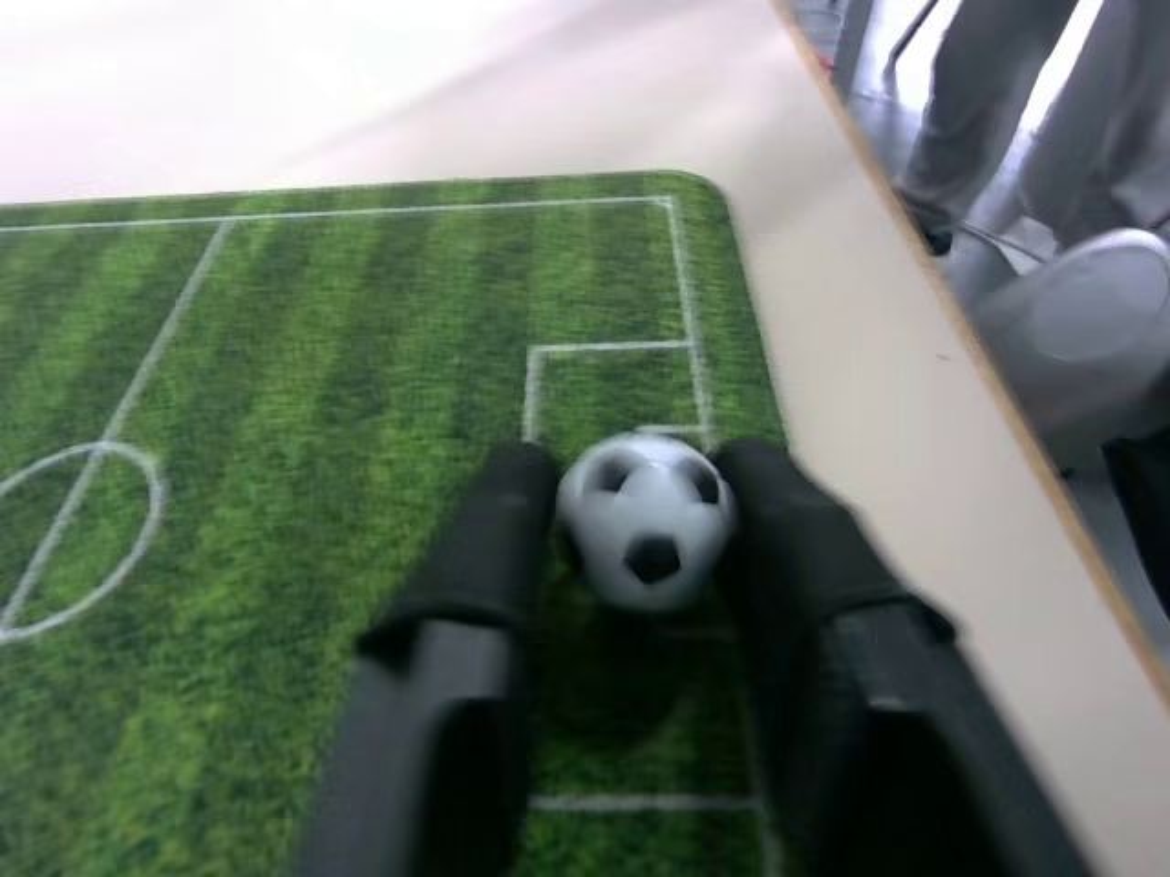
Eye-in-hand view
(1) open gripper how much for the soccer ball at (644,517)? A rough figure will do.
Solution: about 0.02 m
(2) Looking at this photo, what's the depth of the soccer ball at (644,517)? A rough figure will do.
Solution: about 0.08 m
